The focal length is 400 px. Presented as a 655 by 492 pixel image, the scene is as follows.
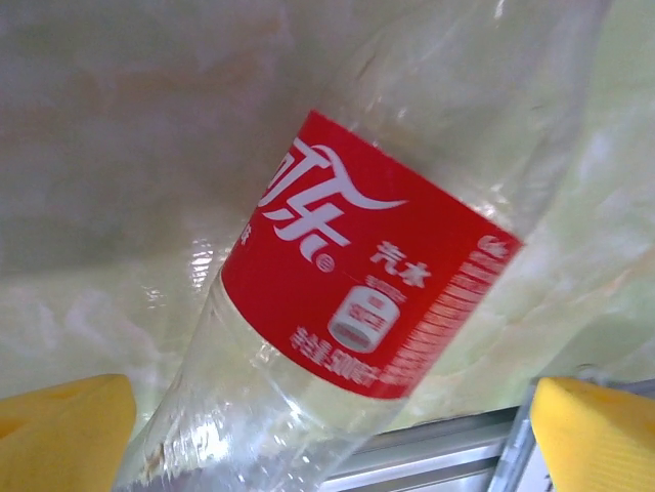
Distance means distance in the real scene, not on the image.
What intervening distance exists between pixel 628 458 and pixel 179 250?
0.403ft

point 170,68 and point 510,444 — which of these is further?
point 510,444

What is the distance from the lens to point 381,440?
0.18 metres

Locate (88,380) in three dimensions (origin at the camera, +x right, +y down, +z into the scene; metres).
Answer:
(-0.051, 0.029, 0.085)

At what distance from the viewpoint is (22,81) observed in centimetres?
10.8

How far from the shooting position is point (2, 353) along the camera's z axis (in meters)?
0.14

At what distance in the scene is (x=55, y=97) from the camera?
11.0 cm

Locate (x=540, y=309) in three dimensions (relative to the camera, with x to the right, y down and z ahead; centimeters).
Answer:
(8.8, 2.6, 16.4)

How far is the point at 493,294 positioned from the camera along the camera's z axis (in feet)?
0.52

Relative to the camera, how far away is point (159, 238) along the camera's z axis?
0.13 m

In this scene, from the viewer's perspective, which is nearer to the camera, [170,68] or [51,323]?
[170,68]

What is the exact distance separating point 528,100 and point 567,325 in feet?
0.32

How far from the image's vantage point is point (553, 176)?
14.3cm

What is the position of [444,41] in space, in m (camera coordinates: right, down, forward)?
(0.036, -0.062, 0.121)

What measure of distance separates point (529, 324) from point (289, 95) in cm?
13.1

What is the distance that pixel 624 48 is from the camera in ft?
0.43

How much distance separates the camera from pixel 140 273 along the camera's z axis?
13.2 cm

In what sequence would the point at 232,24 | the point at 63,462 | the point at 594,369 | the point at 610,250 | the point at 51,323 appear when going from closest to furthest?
the point at 63,462 < the point at 232,24 < the point at 51,323 < the point at 610,250 < the point at 594,369

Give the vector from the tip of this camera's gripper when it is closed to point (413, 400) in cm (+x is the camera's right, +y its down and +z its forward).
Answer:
(3.6, 3.6, 7.6)

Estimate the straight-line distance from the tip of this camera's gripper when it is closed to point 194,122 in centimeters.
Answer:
8.1

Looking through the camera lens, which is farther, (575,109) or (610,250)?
(610,250)

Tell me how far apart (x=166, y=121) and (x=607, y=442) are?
0.422 feet

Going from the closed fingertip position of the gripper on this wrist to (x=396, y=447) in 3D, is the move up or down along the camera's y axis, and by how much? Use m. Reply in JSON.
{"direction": "down", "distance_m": 0.061}

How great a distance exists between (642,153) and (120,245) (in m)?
0.18

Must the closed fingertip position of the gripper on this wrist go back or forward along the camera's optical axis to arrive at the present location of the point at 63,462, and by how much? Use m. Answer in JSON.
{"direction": "back", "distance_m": 0.024}

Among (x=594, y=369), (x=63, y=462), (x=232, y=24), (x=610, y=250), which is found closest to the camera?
(x=63, y=462)

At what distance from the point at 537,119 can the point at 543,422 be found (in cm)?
9.7
